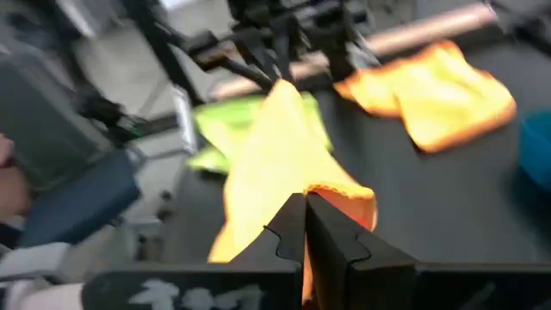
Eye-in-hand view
Please report how much more distance separates the camera from the spot at (228, 156) than from the spot at (195, 257). Reply in plain English.
Answer:
The range offset of the spot at (228, 156) beyond the spot at (195, 257) is 122 mm.
Find the depth of the spot at (60, 215). Reply in plain English.
Answer:
Along the camera's viewing axis, the spot at (60, 215) is 1178 mm out.
which one is more distant the spot at (504, 64) or the spot at (101, 150)
Reply in plain English.
Answer:
Given the spot at (504, 64) and the spot at (101, 150), the farther one from the lens is the spot at (101, 150).
